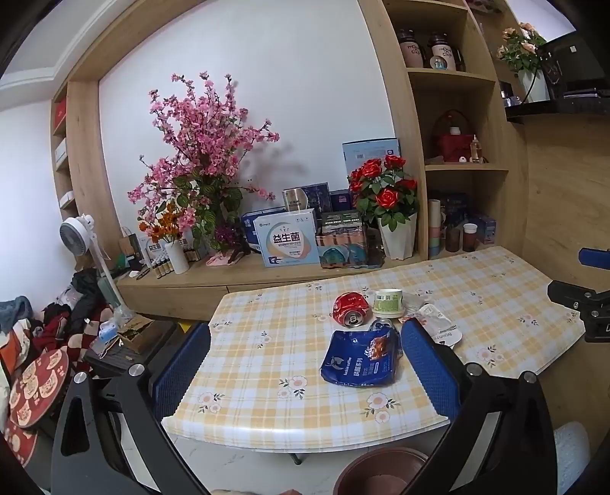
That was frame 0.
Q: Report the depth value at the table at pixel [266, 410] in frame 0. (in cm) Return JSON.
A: {"estimate_cm": 38.6}
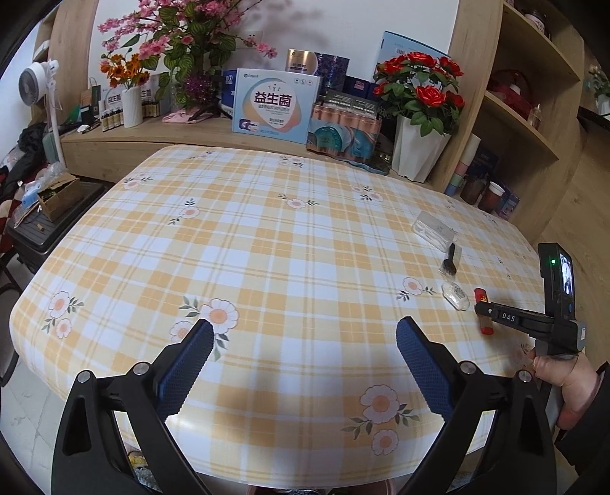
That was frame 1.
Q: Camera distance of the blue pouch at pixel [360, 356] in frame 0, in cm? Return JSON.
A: {"estimate_cm": 45.4}
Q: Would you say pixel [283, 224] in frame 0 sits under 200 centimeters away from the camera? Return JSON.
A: {"estimate": true}
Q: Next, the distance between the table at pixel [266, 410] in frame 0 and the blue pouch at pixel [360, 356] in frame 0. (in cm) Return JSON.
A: {"estimate_cm": 22.7}
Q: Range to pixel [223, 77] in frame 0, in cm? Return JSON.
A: {"estimate_cm": 101.6}
